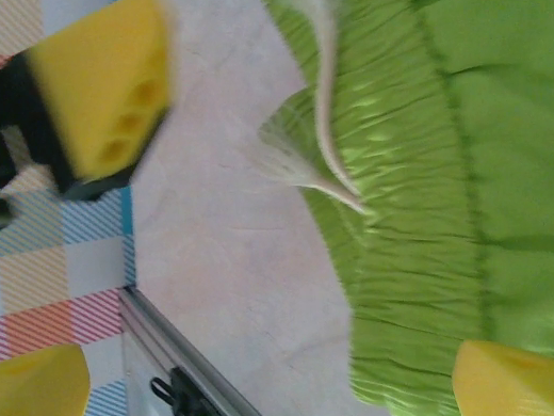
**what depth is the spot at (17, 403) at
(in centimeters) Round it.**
7 cm

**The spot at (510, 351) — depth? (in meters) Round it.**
0.09 m

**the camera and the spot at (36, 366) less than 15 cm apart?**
Yep

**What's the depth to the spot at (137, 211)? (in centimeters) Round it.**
54 cm

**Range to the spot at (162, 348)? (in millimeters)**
543 mm

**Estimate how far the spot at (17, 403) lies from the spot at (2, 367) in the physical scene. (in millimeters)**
13 mm

